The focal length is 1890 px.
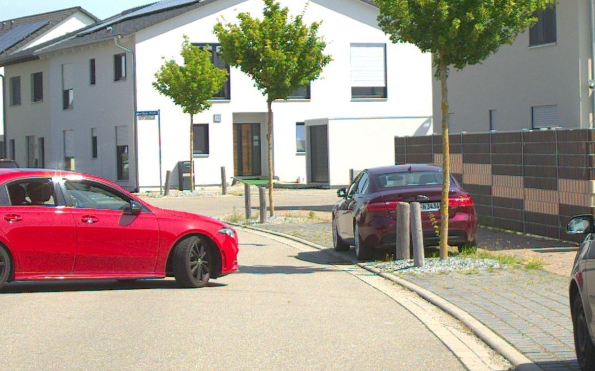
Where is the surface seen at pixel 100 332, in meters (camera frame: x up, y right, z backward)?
(-1.26, -1.70, -16.23)

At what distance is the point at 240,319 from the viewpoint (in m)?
17.9

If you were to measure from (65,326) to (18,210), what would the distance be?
14.7ft

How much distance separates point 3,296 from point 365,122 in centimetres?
4892

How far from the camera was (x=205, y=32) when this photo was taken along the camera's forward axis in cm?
7218

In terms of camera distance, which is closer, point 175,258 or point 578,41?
point 175,258

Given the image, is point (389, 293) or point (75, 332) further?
point (389, 293)

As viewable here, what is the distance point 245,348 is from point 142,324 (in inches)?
92.7

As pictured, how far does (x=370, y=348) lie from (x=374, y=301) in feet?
17.7

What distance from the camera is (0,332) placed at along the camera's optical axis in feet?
53.3

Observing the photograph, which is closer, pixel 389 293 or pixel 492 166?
pixel 389 293

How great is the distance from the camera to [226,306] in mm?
19357

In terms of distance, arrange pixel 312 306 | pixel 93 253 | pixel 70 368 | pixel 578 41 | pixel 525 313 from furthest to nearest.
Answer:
pixel 578 41, pixel 93 253, pixel 312 306, pixel 525 313, pixel 70 368

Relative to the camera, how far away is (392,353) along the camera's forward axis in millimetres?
14565

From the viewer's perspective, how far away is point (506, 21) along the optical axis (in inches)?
1010

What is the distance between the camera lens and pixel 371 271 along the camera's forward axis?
26531mm

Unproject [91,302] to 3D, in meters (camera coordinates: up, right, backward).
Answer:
(-1.22, -2.18, -19.86)

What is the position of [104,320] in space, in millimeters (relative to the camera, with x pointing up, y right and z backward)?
(-1252, -1800, -17570)

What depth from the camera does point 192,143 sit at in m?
72.0

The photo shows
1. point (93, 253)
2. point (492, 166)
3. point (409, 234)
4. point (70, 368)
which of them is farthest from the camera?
point (492, 166)

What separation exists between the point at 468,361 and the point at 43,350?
3.29 m

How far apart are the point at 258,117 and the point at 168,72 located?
4404mm

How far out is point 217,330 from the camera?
16561 millimetres
